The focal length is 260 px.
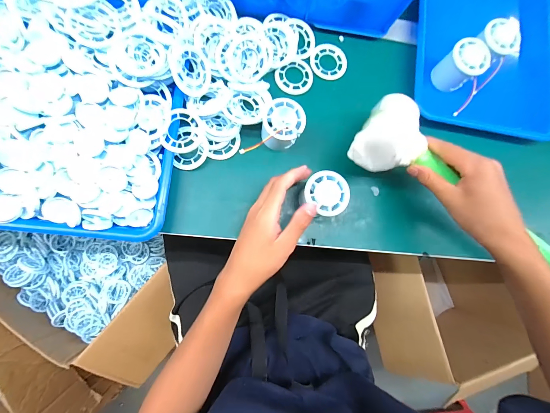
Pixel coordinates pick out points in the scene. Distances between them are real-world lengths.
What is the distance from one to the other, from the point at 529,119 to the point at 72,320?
1072 mm

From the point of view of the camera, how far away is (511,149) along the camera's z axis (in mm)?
551

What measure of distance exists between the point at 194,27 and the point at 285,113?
0.166m

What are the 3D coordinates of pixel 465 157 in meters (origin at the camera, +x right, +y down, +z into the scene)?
(0.223, -0.058, 0.310)

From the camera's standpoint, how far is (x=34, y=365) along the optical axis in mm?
646

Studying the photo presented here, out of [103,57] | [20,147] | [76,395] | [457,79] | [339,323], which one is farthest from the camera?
[76,395]

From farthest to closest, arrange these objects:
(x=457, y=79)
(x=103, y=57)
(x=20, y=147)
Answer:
(x=457, y=79), (x=103, y=57), (x=20, y=147)

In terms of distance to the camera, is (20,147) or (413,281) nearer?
(20,147)

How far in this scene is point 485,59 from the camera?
15.26 inches

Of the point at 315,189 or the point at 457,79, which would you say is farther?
the point at 457,79

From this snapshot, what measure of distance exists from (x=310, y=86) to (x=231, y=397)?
1.475 ft

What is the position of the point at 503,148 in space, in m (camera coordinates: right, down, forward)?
(0.488, -0.123, 0.566)

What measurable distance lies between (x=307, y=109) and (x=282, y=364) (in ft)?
1.308

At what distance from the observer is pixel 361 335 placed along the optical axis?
1.757ft

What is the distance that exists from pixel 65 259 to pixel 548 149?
1.143 metres

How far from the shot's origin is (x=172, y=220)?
0.355 metres

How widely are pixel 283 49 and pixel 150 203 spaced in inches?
11.41

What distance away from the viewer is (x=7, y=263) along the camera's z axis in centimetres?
68.1

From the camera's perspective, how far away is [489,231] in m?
0.295

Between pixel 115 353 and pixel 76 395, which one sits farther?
pixel 76 395

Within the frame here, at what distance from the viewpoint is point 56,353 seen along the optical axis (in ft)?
2.000

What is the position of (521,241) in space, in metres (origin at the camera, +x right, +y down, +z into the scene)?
(0.263, 0.038, 0.283)

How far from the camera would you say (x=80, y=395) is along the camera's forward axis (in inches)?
27.05
